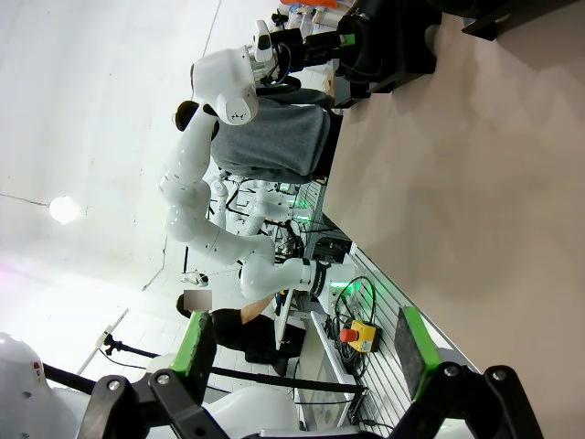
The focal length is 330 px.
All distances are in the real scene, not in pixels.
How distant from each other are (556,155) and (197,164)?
0.699m

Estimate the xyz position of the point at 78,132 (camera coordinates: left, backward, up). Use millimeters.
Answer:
(3510, -4448, 1533)

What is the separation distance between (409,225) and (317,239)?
1.616m

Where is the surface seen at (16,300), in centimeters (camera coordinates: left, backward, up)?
(359.1, -313.4, -96.4)

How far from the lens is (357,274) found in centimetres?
110.7

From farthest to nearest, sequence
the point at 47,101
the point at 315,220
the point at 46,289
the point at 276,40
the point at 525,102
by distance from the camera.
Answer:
the point at 47,101
the point at 46,289
the point at 315,220
the point at 276,40
the point at 525,102

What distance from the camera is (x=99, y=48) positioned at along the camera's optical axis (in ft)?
13.969

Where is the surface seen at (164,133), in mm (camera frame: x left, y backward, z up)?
(2068, -4881, 1489)

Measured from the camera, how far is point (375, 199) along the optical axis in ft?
2.486

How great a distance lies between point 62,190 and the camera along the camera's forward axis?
4.534 metres

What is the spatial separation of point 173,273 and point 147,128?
93.75 inches

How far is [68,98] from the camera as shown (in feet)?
14.001

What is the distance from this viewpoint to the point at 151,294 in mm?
4387

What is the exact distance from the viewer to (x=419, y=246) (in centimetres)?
51.9

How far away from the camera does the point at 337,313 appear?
107.4cm

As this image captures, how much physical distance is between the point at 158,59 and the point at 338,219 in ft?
16.607

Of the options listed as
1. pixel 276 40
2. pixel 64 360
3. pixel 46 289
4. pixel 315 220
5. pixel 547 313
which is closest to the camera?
pixel 547 313

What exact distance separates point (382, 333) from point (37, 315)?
4.134 meters

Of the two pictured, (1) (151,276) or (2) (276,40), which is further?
(1) (151,276)

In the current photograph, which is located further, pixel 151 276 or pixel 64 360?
pixel 151 276

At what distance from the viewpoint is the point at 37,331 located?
9.443ft

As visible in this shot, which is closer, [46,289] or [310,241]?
[310,241]

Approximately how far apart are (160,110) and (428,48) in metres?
5.108
